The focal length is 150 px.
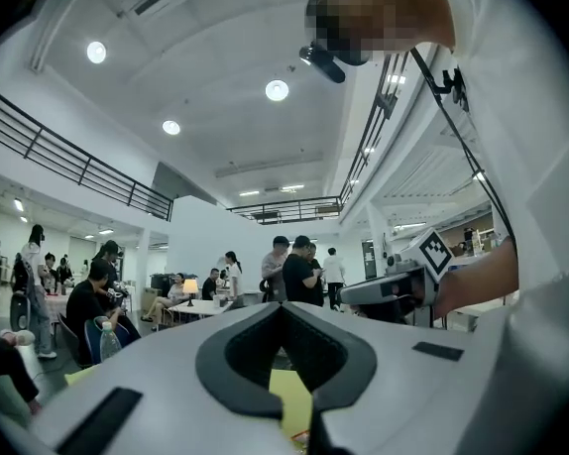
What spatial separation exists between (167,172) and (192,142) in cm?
152.1

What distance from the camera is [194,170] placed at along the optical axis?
17.740ft

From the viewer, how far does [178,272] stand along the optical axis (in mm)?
3600

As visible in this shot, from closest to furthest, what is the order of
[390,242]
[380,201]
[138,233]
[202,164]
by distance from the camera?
[390,242], [380,201], [138,233], [202,164]

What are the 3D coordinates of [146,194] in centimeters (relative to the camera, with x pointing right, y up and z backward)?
(-405.9, 100.7, -339.7)

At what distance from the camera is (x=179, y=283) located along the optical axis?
2646 millimetres

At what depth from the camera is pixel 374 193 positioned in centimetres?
246.0

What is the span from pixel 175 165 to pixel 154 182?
1.017m

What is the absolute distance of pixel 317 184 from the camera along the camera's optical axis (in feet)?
25.533

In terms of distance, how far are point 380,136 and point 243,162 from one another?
4.978 metres

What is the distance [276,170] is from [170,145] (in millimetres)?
4235

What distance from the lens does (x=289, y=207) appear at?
19.250ft

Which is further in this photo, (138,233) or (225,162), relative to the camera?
(225,162)

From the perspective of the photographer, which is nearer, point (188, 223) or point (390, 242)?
point (390, 242)

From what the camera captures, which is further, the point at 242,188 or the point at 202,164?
the point at 242,188

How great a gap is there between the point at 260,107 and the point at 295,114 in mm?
1052

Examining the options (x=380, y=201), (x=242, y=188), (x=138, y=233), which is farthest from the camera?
(x=242, y=188)

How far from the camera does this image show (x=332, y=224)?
523.1cm

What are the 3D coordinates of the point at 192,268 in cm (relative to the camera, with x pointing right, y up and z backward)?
(-249.9, -110.7, -360.4)

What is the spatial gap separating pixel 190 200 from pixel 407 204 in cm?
608.6

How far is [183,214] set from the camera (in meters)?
4.141

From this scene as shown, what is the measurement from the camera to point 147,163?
11.493ft

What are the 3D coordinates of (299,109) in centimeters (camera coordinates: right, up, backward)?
(47.0, 337.8, -367.8)
